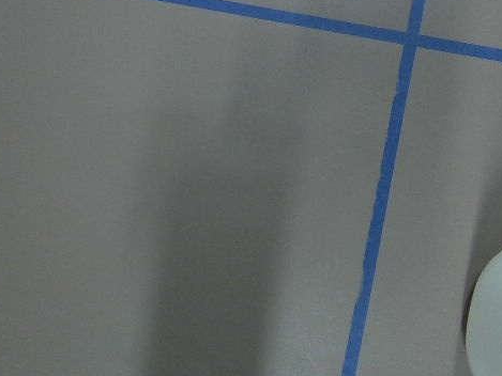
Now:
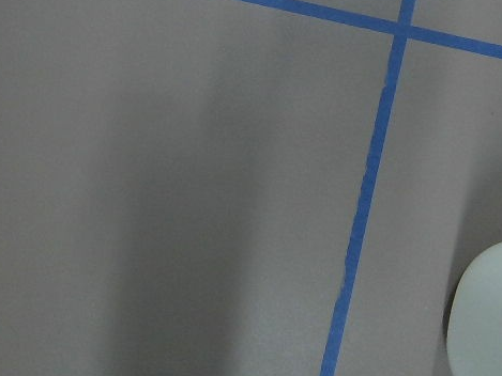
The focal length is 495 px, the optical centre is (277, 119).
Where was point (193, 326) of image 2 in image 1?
[218, 330]
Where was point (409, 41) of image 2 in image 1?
[418, 49]
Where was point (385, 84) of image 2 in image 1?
[397, 92]
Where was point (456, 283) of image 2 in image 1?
[474, 285]
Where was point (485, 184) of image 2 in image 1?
[499, 186]
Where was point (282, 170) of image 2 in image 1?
[299, 178]
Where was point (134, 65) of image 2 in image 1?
[157, 82]
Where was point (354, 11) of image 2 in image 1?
[364, 23]
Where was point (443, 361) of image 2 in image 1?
[464, 362]
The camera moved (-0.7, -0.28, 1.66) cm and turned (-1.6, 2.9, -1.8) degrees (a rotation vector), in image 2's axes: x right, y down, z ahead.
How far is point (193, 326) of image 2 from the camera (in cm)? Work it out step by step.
Match in image 1: (218, 330)
Lens distortion: small
Corrected for the turn = (218, 330) rotated by (1.6, -2.9, 1.8) degrees = (187, 313)
Shift in y = 313 - 326 = -13 px
Pixels from centre = 313 - 119 = 194 px
Depth = (focal length * move down - pixels from centre * move ahead) / shift = (495 * (-0.28) - 194 * 1.66) / (-13) = (-138.6 - 322.04) / (-13) = -460.64 / (-13) = 35.4 cm
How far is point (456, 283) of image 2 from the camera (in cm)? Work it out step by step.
Match in image 1: (474, 285)
Lens distortion: small
Corrected for the turn = (474, 285) rotated by (1.6, -2.9, 1.8) degrees = (439, 272)
Shift in x = 439 - 456 = -17 px
Pixels from centre = 439 - 277 = 162 px
Depth = (focal length * move right - pixels from centre * move ahead) / shift = (495 * (-0.7) - 162 * 1.66) / (-17) = (-346.5 - 268.92) / (-17) = -615.42 / (-17) = 36.2 cm
